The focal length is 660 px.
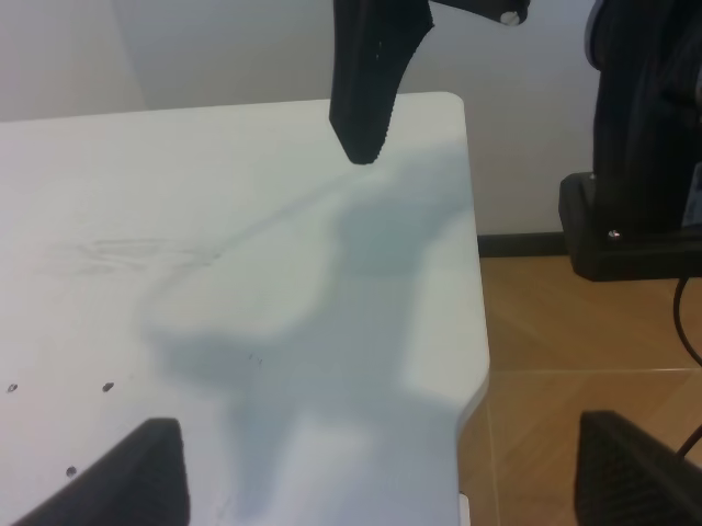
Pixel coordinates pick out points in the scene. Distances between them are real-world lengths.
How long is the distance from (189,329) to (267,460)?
4.54 inches

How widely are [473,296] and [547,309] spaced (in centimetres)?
104.1

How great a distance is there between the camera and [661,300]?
141.9cm

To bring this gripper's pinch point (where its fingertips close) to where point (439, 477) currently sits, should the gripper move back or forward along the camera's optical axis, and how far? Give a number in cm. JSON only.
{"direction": "forward", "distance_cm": 22.1}

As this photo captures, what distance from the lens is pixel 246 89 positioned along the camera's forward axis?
1.001 m

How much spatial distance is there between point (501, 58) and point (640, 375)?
0.655 metres

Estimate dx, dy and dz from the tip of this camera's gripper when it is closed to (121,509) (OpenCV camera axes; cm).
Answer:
(-3.5, 0.2, -3.5)

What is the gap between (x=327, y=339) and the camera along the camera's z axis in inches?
16.39

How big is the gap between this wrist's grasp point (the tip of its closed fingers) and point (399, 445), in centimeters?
24.5

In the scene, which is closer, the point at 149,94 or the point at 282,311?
the point at 282,311

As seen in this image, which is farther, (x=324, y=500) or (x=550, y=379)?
(x=550, y=379)

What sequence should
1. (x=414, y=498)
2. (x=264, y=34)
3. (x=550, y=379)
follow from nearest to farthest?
1. (x=414, y=498)
2. (x=264, y=34)
3. (x=550, y=379)

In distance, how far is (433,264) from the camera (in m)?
0.462

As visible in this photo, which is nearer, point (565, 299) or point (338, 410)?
point (338, 410)

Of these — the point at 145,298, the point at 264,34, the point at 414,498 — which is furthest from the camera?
the point at 264,34

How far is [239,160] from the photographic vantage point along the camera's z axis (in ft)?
1.885

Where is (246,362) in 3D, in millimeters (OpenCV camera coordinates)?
(-68, 58, 408)

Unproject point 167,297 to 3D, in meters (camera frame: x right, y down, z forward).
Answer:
(-0.130, 0.021, 0.457)

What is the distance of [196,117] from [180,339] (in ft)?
0.925

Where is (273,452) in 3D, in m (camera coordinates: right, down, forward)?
(-0.045, 0.100, 0.361)

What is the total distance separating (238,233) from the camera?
19.74 inches

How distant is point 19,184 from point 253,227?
224 mm

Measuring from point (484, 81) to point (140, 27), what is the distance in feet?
1.785

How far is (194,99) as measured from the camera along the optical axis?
100.0 cm

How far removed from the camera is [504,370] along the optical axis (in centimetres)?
130.6

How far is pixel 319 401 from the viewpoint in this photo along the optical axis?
1.256 feet

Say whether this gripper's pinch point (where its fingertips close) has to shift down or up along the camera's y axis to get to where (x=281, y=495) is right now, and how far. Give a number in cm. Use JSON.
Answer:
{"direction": "down", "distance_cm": 8.7}
